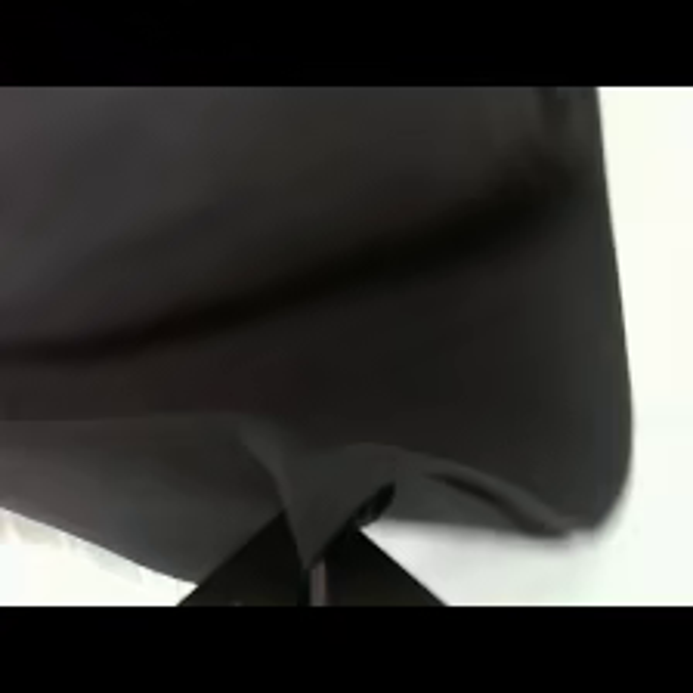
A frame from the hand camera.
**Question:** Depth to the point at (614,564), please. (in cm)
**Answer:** 23.8 cm or so.

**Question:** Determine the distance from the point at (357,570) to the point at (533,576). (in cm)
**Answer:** About 13.9 cm apart.

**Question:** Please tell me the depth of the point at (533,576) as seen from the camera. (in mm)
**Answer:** Approximately 260 mm.

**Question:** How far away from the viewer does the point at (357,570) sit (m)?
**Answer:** It's roughly 0.146 m from the lens.

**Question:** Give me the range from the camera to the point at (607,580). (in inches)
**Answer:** Maybe 9.5 in.

